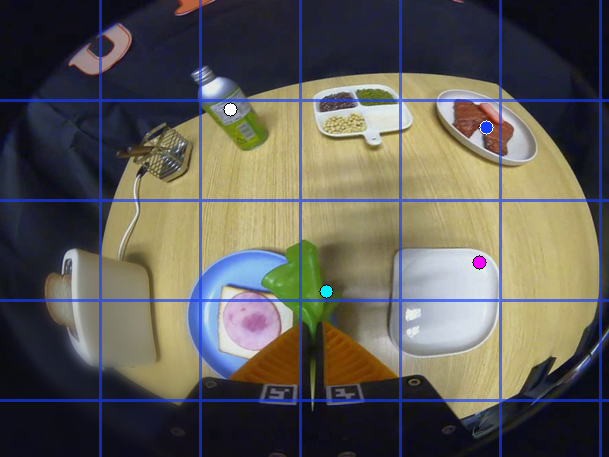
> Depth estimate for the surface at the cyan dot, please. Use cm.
25.7 centimeters
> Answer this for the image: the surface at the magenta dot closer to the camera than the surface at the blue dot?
Yep
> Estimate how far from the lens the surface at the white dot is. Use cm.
27.0 centimeters
